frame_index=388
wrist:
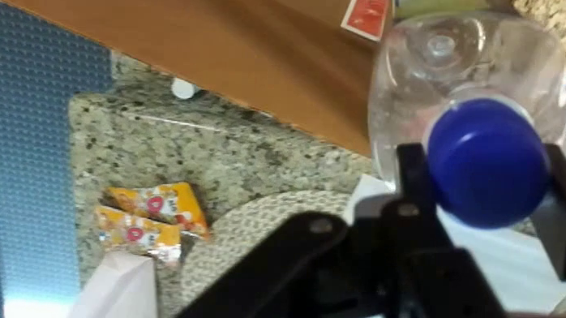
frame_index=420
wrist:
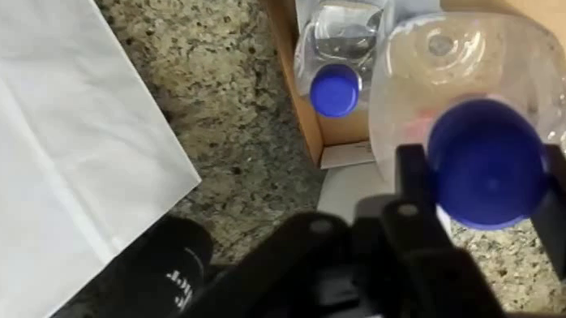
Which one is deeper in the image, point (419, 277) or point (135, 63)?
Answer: point (135, 63)
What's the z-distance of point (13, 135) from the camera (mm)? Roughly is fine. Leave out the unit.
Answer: 412
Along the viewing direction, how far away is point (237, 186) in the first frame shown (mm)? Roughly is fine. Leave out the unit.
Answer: 742
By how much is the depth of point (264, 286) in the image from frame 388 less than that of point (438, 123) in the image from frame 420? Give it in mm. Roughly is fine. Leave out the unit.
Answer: 59
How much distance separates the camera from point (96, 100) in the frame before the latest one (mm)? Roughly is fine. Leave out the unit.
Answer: 721
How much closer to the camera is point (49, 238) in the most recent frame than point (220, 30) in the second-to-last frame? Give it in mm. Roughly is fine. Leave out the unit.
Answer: 197
